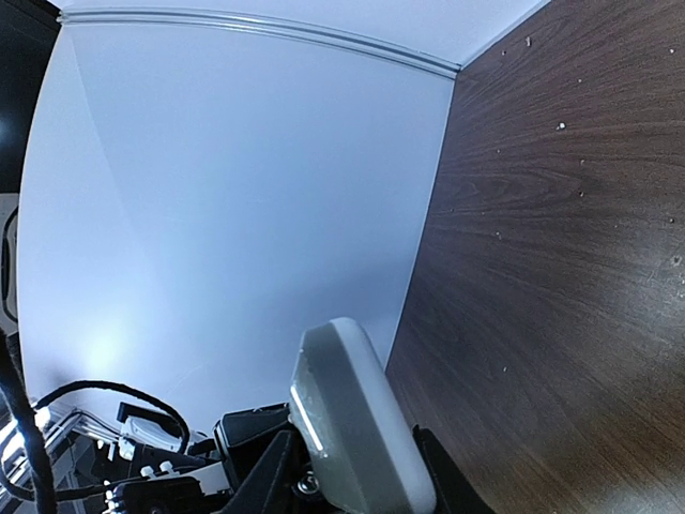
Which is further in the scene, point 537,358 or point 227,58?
point 227,58

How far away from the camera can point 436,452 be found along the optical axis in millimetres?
76

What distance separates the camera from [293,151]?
0.671 m

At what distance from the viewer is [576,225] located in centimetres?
25.4

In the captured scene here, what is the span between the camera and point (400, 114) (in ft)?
2.223

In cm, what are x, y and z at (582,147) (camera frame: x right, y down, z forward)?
(20.0, -9.2, 25.5)

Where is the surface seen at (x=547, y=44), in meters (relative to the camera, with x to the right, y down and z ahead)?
(0.223, -0.235, 0.316)

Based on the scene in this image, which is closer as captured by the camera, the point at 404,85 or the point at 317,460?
the point at 317,460

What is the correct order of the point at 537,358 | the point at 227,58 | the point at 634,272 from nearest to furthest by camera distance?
the point at 634,272 < the point at 537,358 < the point at 227,58

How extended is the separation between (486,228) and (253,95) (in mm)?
506

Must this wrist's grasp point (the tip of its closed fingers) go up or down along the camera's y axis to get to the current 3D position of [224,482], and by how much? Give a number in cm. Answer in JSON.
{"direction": "down", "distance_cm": 8.7}

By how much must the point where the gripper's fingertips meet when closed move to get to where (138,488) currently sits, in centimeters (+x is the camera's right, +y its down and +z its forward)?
(-10.3, 5.8, 3.8)

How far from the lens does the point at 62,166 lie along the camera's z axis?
62.5 cm

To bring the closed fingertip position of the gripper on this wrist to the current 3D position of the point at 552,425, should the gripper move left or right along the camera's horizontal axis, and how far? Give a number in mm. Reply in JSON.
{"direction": "right", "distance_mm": 154}

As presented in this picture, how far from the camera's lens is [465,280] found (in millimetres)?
444

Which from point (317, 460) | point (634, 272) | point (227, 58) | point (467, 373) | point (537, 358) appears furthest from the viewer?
point (227, 58)

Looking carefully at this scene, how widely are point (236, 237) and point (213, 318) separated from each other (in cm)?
17.7

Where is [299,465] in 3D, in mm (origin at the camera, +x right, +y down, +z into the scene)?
(-13, 56, 86)

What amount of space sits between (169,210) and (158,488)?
0.624 m

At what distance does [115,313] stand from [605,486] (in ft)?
2.826

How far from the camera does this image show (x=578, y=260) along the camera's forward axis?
0.804 ft

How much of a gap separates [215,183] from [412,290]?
1.394 ft

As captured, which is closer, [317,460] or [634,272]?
[317,460]

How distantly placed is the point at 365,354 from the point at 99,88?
0.859m

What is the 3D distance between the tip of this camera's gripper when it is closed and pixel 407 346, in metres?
0.530

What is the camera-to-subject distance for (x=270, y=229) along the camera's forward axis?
27.16 inches

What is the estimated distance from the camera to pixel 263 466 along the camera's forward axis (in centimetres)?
7.2
